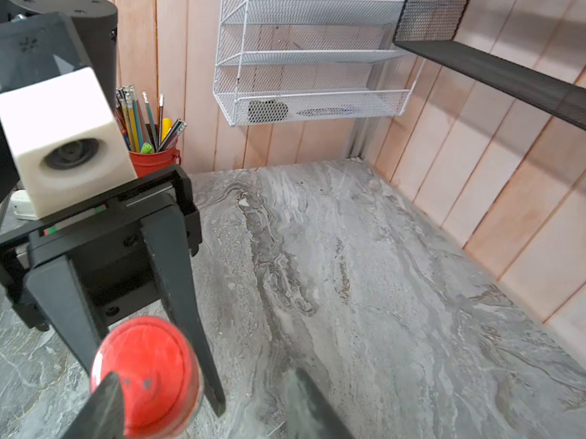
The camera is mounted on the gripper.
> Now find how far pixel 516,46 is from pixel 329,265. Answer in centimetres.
Roughly 39.1 centimetres
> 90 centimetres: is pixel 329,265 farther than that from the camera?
No
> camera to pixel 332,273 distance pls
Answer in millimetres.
Roughly 546 millimetres
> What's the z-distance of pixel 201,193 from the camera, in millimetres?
Roughly 619 millimetres
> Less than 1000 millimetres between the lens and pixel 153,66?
Yes
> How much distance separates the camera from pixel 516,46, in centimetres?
Roughly 56.9 centimetres
